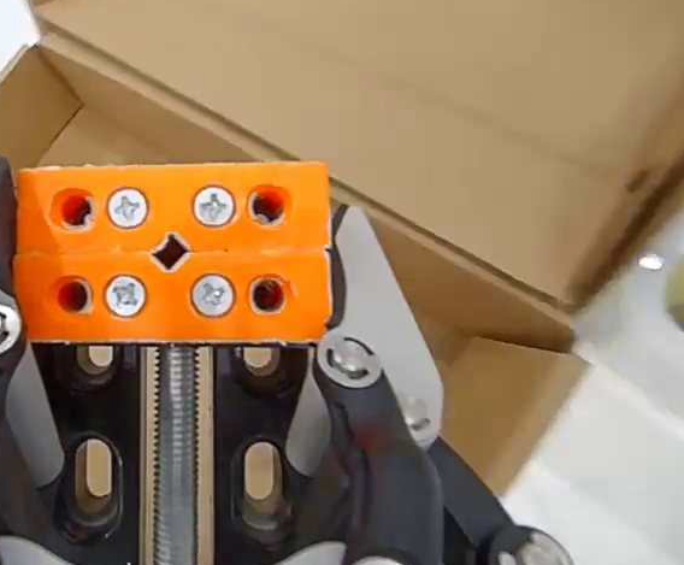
From the camera, how far is the point at (652,142), in mm? Answer: 254 mm
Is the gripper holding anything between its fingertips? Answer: No, they look closed and empty
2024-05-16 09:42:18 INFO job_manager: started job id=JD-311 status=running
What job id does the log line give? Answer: JD-311
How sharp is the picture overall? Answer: Somewhat soft and slightly blurry
Report the depth value at the point at (217,258). Measure in mm. Answer: 98 mm
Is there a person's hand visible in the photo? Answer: No
nearer the camera? the point at (142,160) or the spot at pixel (166,266) Answer: the spot at pixel (166,266)
